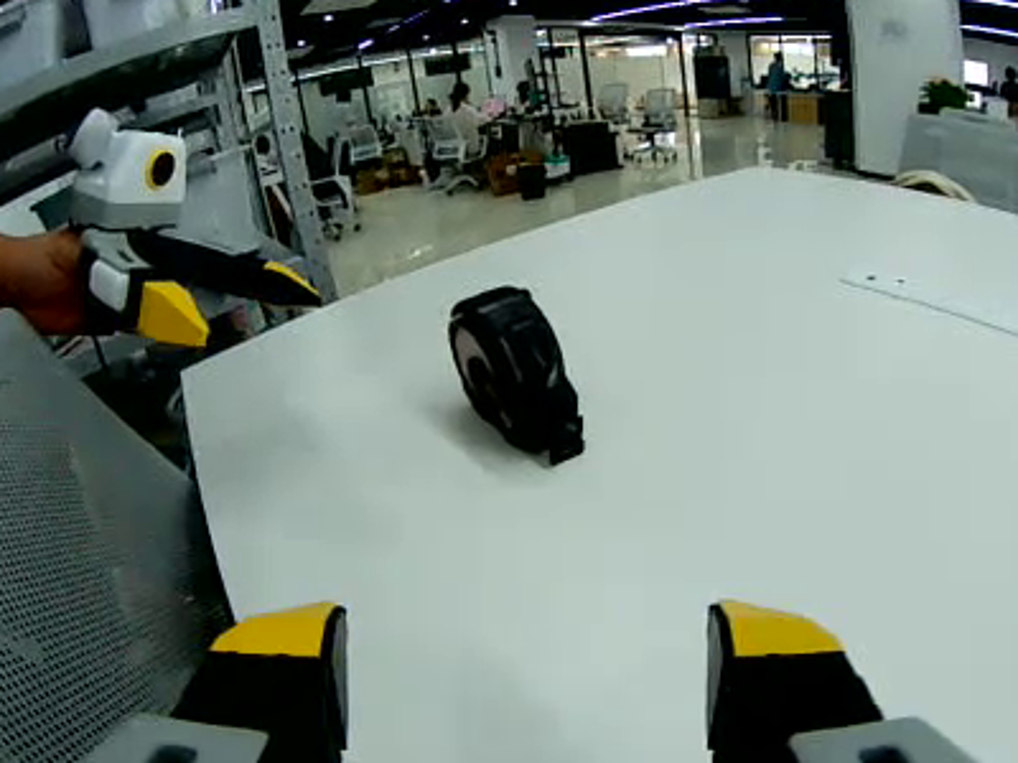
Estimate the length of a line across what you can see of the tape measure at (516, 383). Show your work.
Real span ≈ 10.0 cm
Endpoints: (485, 294), (542, 455)
Span in the image = √((542 − 485)² + (455 − 294)²) = 171 px
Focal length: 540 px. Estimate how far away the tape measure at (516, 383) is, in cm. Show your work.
Distance from the camera = focal length × real span / span in the image = 540 × 10.0 / 171 = 31.6 cm
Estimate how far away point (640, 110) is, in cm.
518.3
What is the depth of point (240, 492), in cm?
31.7
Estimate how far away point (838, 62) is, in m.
4.45
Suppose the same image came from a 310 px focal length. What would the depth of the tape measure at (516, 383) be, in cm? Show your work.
Distance from the camera = focal length × real span / span in the image = 310 × 10.0 / 171 = 18.1 cm
